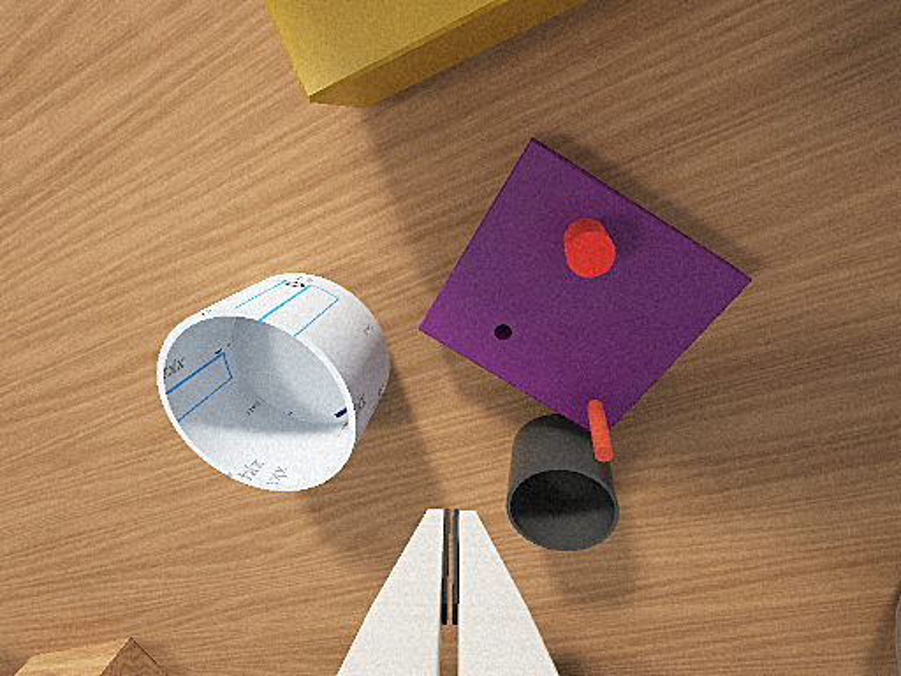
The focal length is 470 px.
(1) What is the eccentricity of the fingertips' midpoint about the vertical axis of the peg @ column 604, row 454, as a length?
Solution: 0.036 meters
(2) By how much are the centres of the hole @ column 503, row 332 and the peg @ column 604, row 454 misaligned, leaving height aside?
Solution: 0.034 meters
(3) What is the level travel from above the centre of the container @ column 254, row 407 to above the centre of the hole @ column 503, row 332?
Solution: 0.068 meters
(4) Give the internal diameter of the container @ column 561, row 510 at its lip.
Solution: 0.029 meters
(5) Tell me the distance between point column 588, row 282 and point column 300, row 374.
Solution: 0.098 meters
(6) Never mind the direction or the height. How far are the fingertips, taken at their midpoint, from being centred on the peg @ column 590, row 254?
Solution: 0.063 meters
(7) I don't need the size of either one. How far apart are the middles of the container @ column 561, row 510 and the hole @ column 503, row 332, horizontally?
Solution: 0.053 meters
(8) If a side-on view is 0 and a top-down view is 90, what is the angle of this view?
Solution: 64°
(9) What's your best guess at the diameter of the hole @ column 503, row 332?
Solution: 0.005 meters
